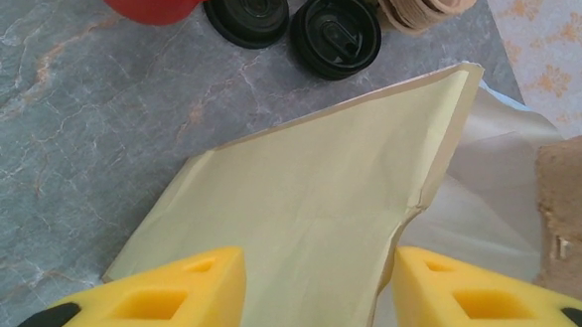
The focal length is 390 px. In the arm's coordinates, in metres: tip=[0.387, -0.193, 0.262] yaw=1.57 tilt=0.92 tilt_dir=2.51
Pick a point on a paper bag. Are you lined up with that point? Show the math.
Paper bag: pixel (316, 193)
Going straight down, the gripper lands at: (117, 234)
Gap right in the picture: about 0.032 m
Gap up in the picture: about 0.020 m
Picture right, in the arm's axes = (cos(yaw), sin(yaw)) = (cos(1.57), sin(1.57)) = (0.001, 1.000)
Picture up, in the arm's axes = (-sin(yaw), cos(yaw)) = (-1.000, 0.001)
Move = gap right * picture right + gap up * picture up = 0.032 * (0.001, 1.000) + 0.020 * (-1.000, 0.001) = (-0.020, 0.032) m
New position = tip + move = (0.387, -0.193) + (-0.020, 0.032) = (0.367, -0.161) m
Length of the move = sqrt((-0.020)^2 + 0.032^2) = 0.038 m
Lined up (within 0.02 m)? 0.038 >= 0.02, so no
